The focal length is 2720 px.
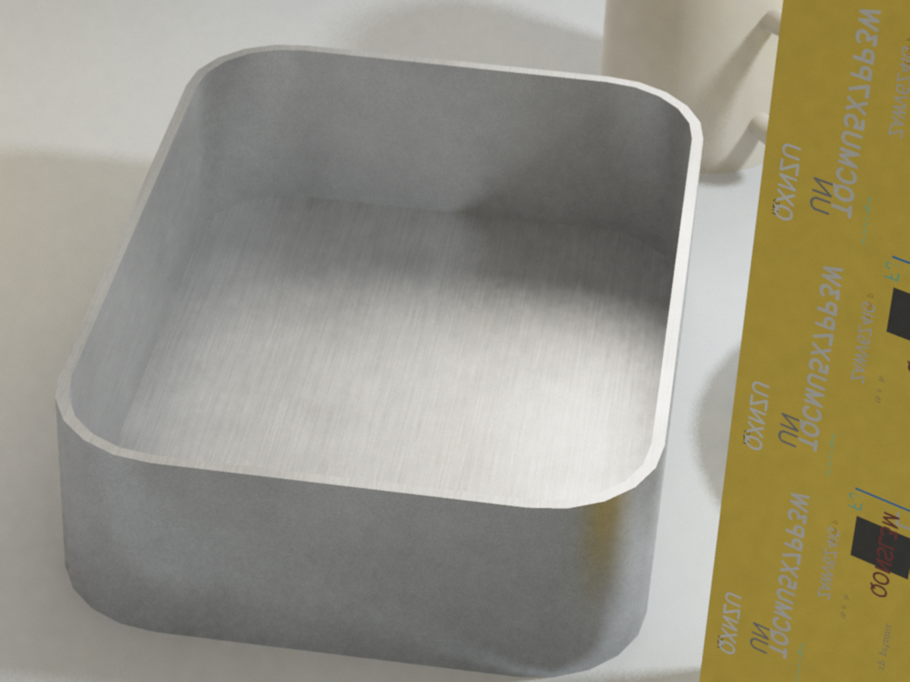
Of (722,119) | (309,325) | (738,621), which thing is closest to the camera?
(738,621)

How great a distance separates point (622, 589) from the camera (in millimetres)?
866

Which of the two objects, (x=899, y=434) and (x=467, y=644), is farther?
(x=467, y=644)

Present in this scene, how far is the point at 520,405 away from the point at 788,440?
0.234 meters

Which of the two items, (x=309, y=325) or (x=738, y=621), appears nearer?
(x=738, y=621)

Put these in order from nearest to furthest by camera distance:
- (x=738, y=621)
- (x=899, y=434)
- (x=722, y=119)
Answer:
1. (x=899, y=434)
2. (x=738, y=621)
3. (x=722, y=119)

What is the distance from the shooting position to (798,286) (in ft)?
2.410

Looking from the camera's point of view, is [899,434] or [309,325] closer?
[899,434]

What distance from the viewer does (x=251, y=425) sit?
0.970 m

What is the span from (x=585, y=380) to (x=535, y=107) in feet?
0.393

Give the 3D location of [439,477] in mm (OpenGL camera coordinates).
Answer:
(-5, -48, -951)

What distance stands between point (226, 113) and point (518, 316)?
14.1 cm

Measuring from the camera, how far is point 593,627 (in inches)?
34.12

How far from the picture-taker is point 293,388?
0.989m

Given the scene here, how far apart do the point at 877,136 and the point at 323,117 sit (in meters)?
0.409

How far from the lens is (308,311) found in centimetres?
102.9

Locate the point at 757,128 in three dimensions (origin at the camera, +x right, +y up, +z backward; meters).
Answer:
(0.124, 0.087, -1.113)

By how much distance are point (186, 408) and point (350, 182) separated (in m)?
0.151

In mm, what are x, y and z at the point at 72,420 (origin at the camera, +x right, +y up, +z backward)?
(-121, -25, -859)

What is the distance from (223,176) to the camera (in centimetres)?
107.4

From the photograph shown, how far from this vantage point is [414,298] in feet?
3.407

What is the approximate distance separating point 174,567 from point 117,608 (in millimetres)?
30

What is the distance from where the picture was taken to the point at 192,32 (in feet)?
3.953
